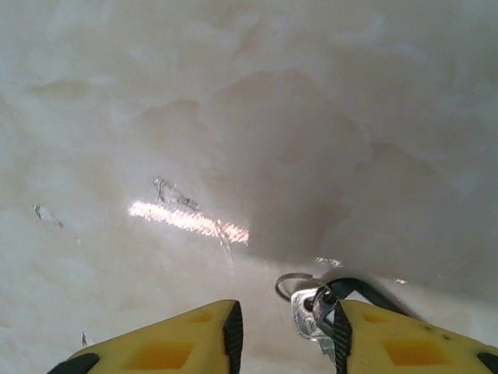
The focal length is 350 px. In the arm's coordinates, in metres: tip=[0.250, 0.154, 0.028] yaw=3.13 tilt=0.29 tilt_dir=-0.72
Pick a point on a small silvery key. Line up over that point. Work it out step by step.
Small silvery key: pixel (308, 313)
Going straight down, the gripper lands at: (302, 277)
Gap right in the picture ≈ 0.002 m
Gap up in the picture ≈ -0.014 m
Picture right, in the arm's axes = (cos(yaw), sin(yaw)) = (cos(3.13), sin(3.13)) = (-1.000, 0.012)
Picture up, in the arm's axes = (-sin(yaw), cos(yaw)) = (-0.012, -1.000)
Move = gap right * picture right + gap up * picture up = 0.002 * (-1.000, 0.012) + (-0.014) * (-0.012, -1.000) = (-0.002, 0.014) m
New position = tip + move = (0.250, 0.154) + (-0.002, 0.014) = (0.248, 0.168) m
Length of the move = sqrt((-0.002)^2 + 0.014^2) = 0.014 m
Already lined up (within 0.02 m)? 0.014 < 0.02, so yes
